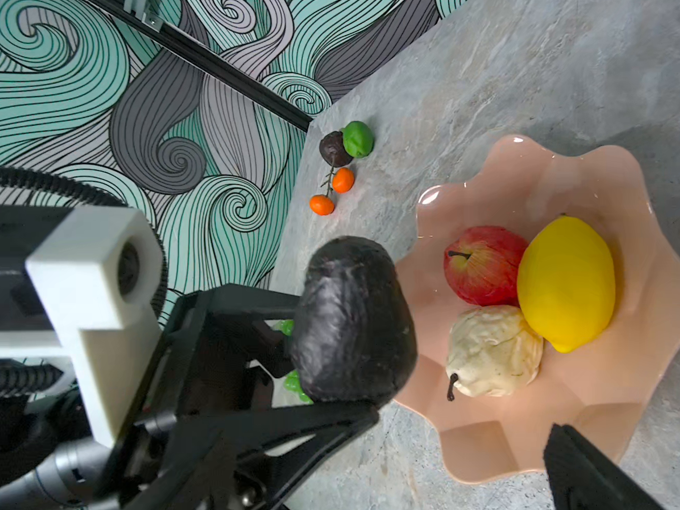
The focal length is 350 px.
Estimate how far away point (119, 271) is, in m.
0.114
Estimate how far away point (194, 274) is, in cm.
71.7
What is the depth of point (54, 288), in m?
0.101
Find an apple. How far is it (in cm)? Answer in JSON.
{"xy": [482, 265], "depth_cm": 27.4}
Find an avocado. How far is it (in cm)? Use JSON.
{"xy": [354, 327], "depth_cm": 13.4}
